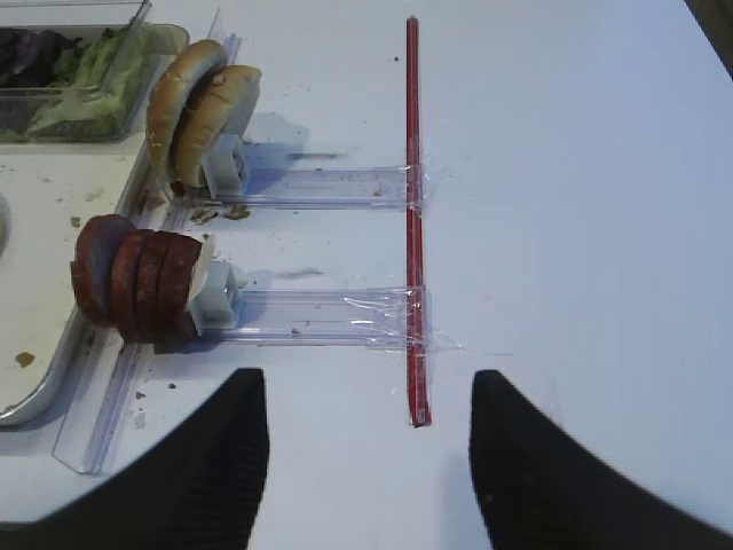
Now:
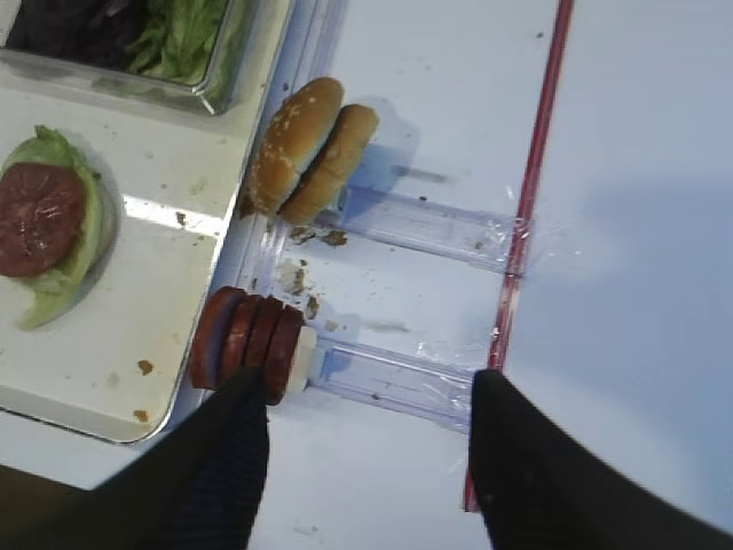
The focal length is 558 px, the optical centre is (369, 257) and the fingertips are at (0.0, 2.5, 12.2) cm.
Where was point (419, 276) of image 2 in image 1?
[326, 227]
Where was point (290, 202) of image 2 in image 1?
[182, 130]
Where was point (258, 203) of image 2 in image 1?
[150, 143]
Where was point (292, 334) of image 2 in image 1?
[191, 248]
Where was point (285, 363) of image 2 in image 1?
[184, 273]
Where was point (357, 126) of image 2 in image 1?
[242, 69]
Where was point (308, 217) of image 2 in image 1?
[202, 149]
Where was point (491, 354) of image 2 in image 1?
[409, 276]
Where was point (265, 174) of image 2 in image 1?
[154, 103]
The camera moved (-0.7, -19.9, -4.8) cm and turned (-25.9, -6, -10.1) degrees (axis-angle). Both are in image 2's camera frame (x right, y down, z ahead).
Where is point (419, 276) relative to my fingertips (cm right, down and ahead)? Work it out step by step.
In image 1: (326, 227)
Lens distortion: small
Without the rotation = (326, 227) rotated by (25.9, 6, 10.1) degrees = (415, -53)
Shift in y = -53 - 276 = -329 px
Pixels from centre = -53 - 257 = -310 px
Depth = (focal length * move down - pixels from centre * move ahead) / shift = (558 * (-19.9) - (-310) * (-4.8)) / (-329) = (-11104.2 - 1488) / (-329) = -12592.2 / (-329) = 38.3 cm
Right of the camera = (x - centre x) * depth / focal length = (419 - 369) * 38.3 / 558 = 3.4 cm
Down from the camera = (y - centre y) * depth / focal length = (276 - 257) * 38.3 / 558 = 1.3 cm
From the fingertips = (right, down, depth) - fingertips = (3.4, 1.3, 38.3) - (0.0, 2.5, 12.2) = (3.4, -1.2, 26.1) cm
If I closed now, would that point be between the fingertips? no
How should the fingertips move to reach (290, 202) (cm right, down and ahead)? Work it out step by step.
In image 1: (182, 130)
Lens distortion: small
Without the rotation = (182, 130) rotated by (25.9, 6, 10.1) degrees = (262, -216)
Shift in y = -216 - 202 = -418 px
Pixels from centre = -216 - 257 = -473 px
Depth = (focal length * move down - pixels from centre * move ahead) / shift = (558 * (-19.9) - (-473) * (-4.8)) / (-418) = (-11104.2 - 2270.4) / (-418) = -13374.6 / (-418) = 32.0 cm
Right of the camera = (x - centre x) * depth / focal length = (290 - 369) * 32.0 / 558 = -4.5 cm
Down from the camera = (y - centre y) * depth / focal length = (202 - 257) * 32.0 / 558 = -3.2 cm
From the fingertips = (right, down, depth) - fingertips = (-4.5, -3.2, 32.0) - (0.0, 2.5, 12.2) = (-4.5, -5.7, 19.8) cm
If I closed now, would that point be between the fingertips? no
